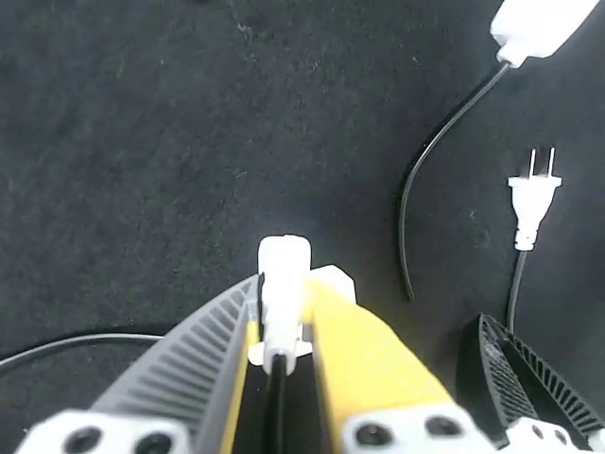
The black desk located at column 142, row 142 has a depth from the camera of 16.2 cm.
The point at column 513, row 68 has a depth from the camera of 21.8 cm.
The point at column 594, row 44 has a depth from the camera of 23.6 cm.
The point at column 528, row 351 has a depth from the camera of 20.5 cm.
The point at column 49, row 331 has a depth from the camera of 16.3 cm.
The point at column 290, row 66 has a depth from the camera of 17.7 cm.
